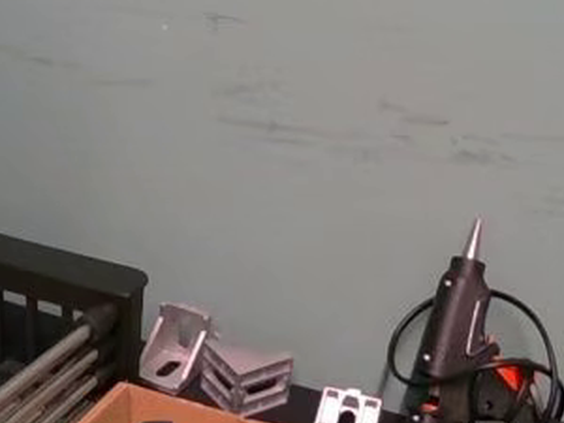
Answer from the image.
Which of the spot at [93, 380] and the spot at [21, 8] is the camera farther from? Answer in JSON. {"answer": "spot at [21, 8]"}
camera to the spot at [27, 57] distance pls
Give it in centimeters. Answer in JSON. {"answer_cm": 49.3}
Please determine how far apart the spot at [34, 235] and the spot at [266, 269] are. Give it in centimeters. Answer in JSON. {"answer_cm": 17.7}
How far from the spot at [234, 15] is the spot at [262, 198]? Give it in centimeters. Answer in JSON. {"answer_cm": 11.1}
